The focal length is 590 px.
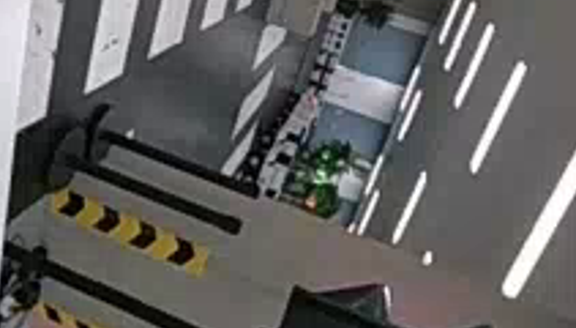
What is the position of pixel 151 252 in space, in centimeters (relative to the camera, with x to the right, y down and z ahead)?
(-62.2, 39.8, 265.9)

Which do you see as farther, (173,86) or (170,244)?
(173,86)

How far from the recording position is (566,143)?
14.861 ft

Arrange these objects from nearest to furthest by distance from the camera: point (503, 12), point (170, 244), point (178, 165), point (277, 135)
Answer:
1. point (170, 244)
2. point (178, 165)
3. point (503, 12)
4. point (277, 135)

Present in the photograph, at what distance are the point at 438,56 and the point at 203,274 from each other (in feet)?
34.408

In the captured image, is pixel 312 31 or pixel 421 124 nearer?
pixel 312 31

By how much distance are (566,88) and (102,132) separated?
12.016ft

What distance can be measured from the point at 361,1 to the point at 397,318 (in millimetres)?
13008

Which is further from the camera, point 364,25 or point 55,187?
point 364,25

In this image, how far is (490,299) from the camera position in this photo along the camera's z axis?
10.420 ft

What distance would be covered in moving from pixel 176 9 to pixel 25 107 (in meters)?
1.537

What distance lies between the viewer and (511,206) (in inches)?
202.84

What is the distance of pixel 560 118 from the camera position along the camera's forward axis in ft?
15.719

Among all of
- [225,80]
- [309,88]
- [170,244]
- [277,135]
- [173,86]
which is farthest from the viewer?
[309,88]

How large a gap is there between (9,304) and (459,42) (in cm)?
933.4

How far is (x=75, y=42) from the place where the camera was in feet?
7.715

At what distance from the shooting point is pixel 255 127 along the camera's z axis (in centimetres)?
939.5

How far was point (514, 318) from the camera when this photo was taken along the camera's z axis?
309.9cm

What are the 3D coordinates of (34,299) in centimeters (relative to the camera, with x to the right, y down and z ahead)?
(-124.3, 66.5, 281.2)

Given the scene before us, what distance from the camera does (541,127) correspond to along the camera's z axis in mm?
5177

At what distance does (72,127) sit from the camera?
2654 millimetres

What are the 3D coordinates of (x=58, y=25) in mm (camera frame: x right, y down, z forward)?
(-890, -535, 2162)

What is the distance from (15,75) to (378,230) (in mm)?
10649
